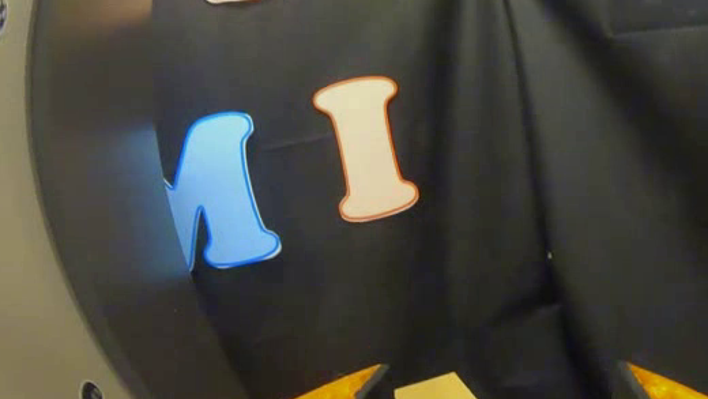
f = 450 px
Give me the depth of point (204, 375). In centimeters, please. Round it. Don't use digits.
Fifty-three centimetres
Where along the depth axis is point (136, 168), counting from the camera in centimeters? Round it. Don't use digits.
Forty-nine centimetres
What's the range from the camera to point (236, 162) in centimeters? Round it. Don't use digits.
Seventy-eight centimetres
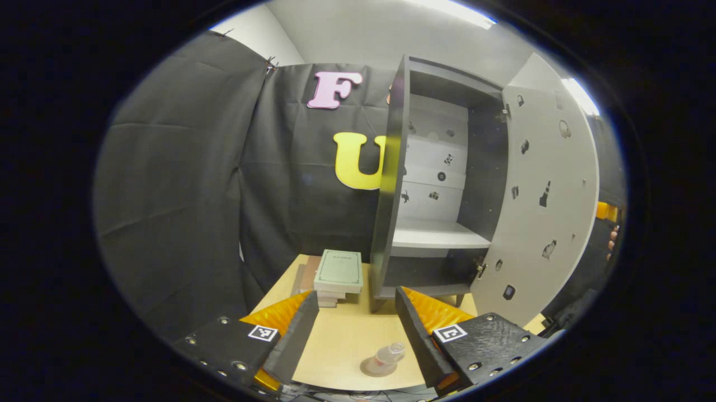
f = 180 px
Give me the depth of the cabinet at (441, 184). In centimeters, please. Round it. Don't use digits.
Seventy-two centimetres
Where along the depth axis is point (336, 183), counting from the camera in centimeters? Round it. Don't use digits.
Ninety-one centimetres
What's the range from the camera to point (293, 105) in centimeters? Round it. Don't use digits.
Eighty-three centimetres
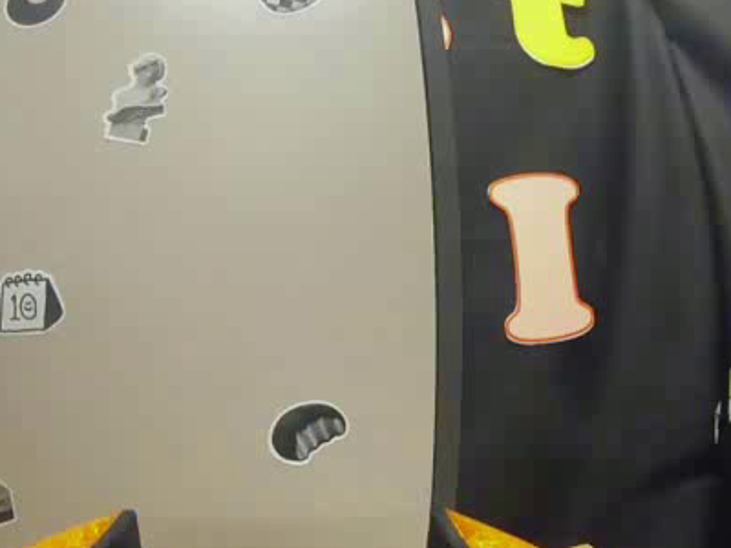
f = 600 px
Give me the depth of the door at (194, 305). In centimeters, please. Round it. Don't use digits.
Thirty-three centimetres
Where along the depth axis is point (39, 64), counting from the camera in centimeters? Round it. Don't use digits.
Thirty-one centimetres
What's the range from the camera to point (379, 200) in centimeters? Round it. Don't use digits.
Thirty-five centimetres
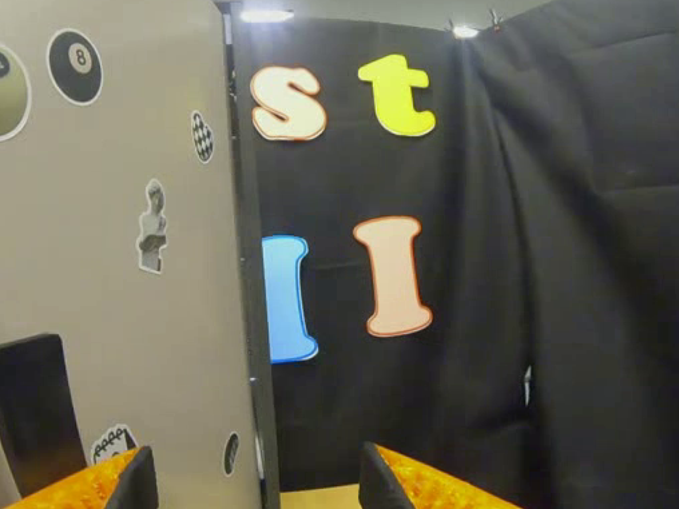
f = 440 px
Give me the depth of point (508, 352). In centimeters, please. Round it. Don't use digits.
Ninety-six centimetres
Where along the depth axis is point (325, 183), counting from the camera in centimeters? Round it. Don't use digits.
Ninety-eight centimetres
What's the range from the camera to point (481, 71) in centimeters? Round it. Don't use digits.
One hundred fifteen centimetres
